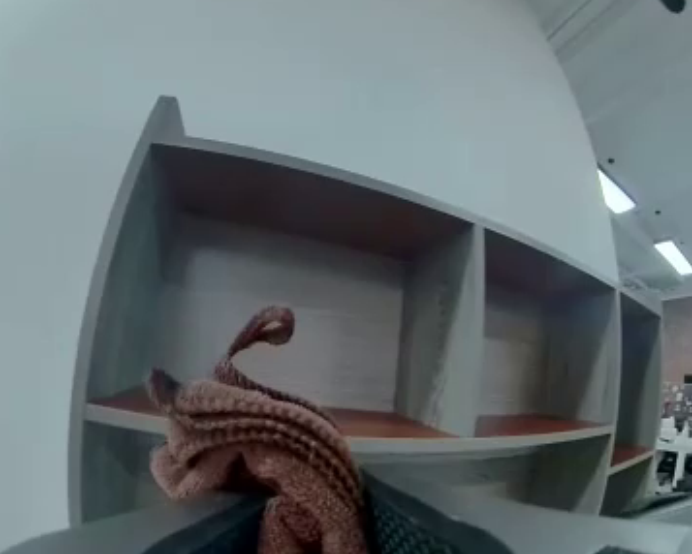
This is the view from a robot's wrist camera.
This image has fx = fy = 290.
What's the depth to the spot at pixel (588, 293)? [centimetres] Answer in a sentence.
The depth of the spot at pixel (588, 293) is 41.6cm.
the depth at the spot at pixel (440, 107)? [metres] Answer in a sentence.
The depth of the spot at pixel (440, 107) is 0.545m.
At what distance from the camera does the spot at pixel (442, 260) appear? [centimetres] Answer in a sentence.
The z-distance from the camera to the spot at pixel (442, 260) is 32.3cm.
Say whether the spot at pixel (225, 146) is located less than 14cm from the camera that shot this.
No.
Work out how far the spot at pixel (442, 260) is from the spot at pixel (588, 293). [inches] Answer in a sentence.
Between the spot at pixel (442, 260) and the spot at pixel (588, 293), the distance is 12.1in.
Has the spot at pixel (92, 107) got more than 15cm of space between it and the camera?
Yes.
